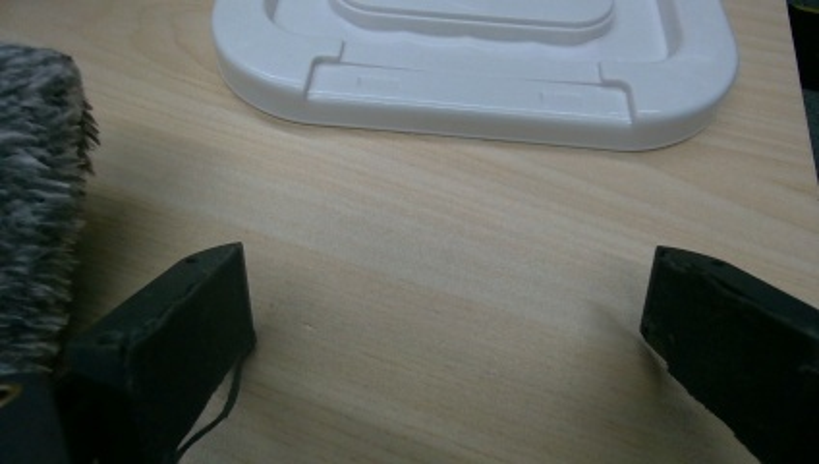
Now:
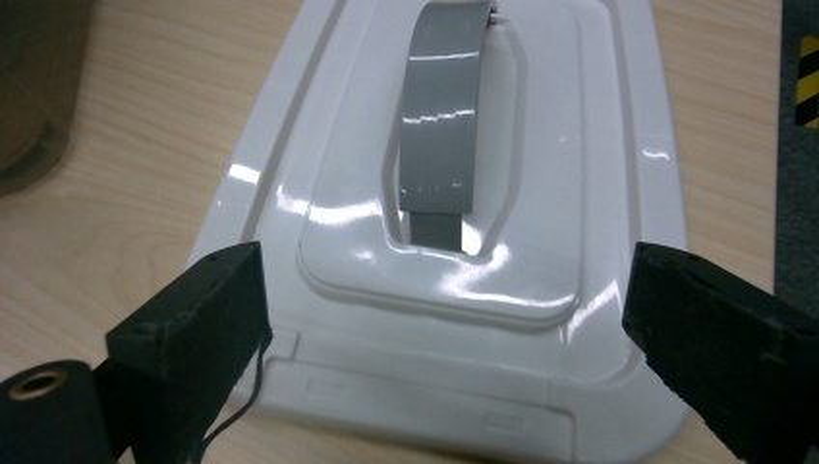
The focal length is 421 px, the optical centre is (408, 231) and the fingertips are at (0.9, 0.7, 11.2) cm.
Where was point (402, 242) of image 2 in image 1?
out of view
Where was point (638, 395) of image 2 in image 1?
[686, 68]
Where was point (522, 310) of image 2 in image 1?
[562, 17]
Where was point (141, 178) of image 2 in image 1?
out of view
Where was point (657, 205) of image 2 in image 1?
out of view
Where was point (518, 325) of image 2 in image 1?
[559, 35]
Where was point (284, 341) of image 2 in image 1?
[328, 46]
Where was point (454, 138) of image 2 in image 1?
out of view
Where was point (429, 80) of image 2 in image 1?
out of view
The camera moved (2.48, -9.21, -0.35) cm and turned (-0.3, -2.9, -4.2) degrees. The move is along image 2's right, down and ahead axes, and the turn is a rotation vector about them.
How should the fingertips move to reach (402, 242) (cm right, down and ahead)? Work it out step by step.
Same point in image 1: out of view, so can't triangulate
Depth ≈ 14.8 cm
Right of the camera = (x - centre x) × depth / focal length = (402 - 408) × 14.8 / 421 = -0.2 cm
Down from the camera = (y - centre y) × depth / focal length = (242 - 231) × 14.8 / 421 = 0.4 cm
Offset = (right, down, depth) - fingertips = (-0.2, 0.4, 14.8) - (0.9, 0.7, 11.2) = (-1.1, -0.3, 3.6) cm
Is that point where the fingertips would close? no
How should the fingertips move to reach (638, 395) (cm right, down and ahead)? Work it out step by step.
Same point in image 1: (686, 68)
Lens distortion: small
Corrected for the turn = (686, 68) rotated by (0.3, 2.9, 4.2) degrees = (730, 82)
Disparity in y = 82 - 395 = -313 px
Pixels from centre = 82 - 231 = -149 px
Depth = (focal length × move down - pixels from centre × move ahead) / disparity = (421 × (-9.21) - (-149) × (-0.35)) / (-313) = (-3877.41 - 52.15) / (-313) = -3929.56 / (-313) = 12.6 cm
Right of the camera = (x - centre x) × depth / focal length = (638 - 408) × 12.6 / 421 = 6.9 cm
Down from the camera = (y - centre y) × depth / focal length = (395 - 231) × 12.6 / 421 = 4.9 cm
Offset = (right, down, depth) - fingertips = (6.9, 4.9, 12.6) - (0.9, 0.7, 11.2) = (6.0, 4.2, 1.4) cm
Is that point where the fingertips would close? no
